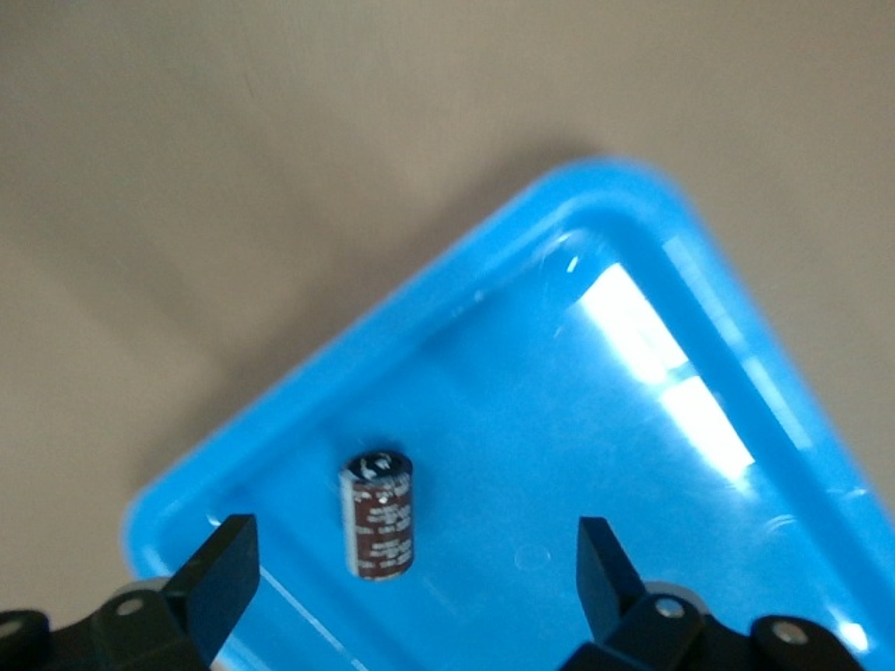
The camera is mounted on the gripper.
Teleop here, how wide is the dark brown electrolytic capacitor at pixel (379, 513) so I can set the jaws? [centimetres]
2.8 cm
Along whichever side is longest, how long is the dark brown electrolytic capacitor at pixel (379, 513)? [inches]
2.0 in
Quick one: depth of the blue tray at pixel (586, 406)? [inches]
8.8 in
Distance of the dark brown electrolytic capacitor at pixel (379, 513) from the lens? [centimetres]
21.3 cm
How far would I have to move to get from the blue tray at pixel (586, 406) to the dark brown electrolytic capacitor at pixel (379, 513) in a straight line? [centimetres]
9.4 cm
